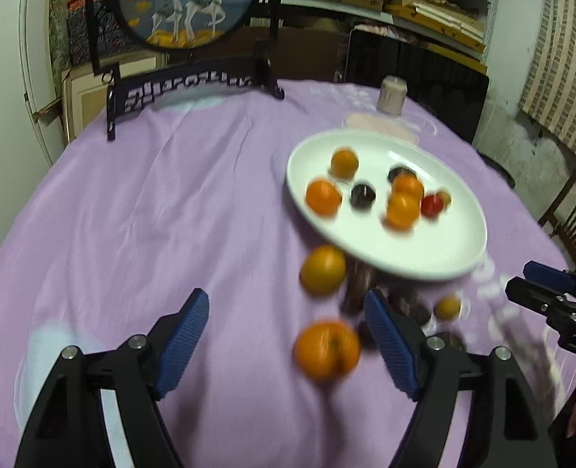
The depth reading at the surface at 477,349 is 17.7 centimetres.
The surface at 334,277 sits 19.5 centimetres from the camera.
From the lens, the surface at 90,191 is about 26.5 centimetres away.
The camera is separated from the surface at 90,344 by 14.3 centimetres.
